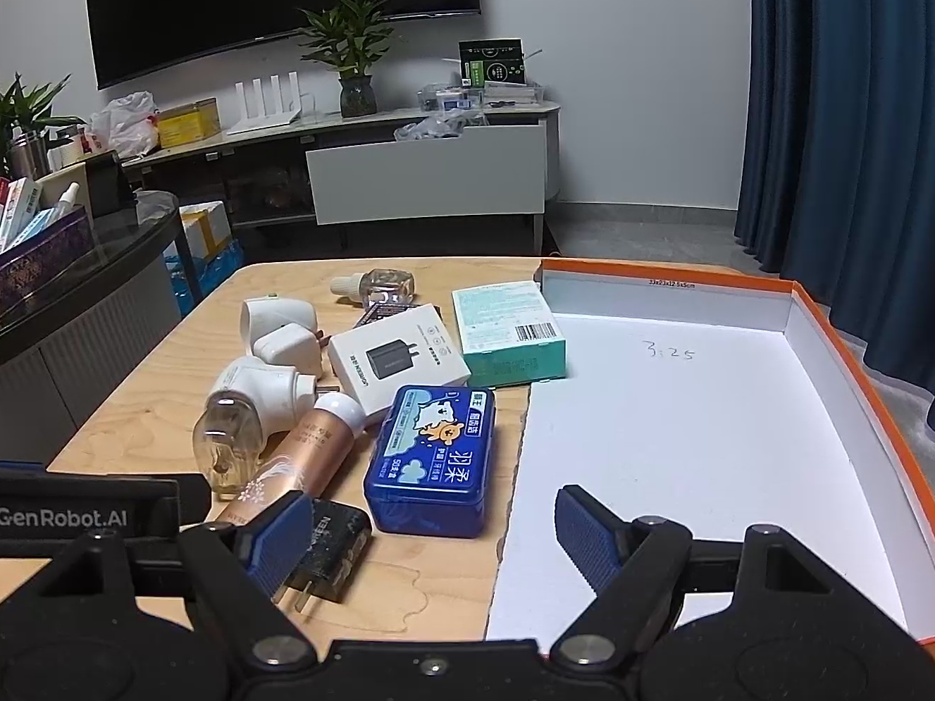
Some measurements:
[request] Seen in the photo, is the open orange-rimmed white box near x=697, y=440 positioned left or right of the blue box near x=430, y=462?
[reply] right
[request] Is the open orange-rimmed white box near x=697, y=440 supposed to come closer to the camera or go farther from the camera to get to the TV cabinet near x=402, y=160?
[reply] farther
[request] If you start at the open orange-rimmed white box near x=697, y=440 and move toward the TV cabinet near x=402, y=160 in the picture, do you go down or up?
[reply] up
